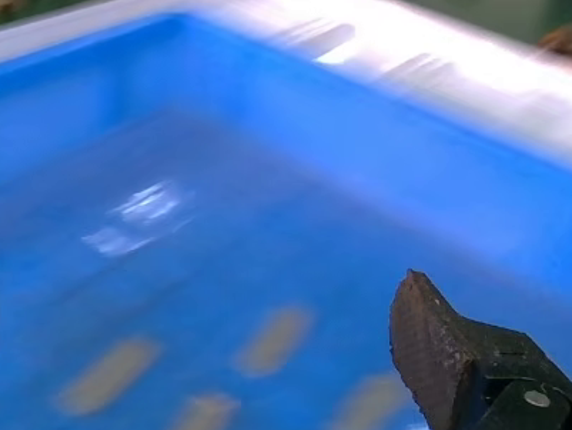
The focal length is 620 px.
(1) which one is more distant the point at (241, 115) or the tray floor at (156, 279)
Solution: The point at (241, 115) is further.
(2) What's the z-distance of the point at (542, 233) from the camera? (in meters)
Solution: Maybe 0.345 metres.
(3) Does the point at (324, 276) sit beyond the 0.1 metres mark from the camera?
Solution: yes
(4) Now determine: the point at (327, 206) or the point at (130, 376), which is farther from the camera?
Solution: Probably the point at (327, 206).
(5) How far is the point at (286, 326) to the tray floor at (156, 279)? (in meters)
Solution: It comes to 0.071 metres.
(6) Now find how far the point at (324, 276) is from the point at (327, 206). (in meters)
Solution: The distance is about 0.066 metres.
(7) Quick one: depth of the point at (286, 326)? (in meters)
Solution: The camera is 0.298 metres from the point at (286, 326).
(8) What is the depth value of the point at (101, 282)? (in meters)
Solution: That's 0.308 metres.
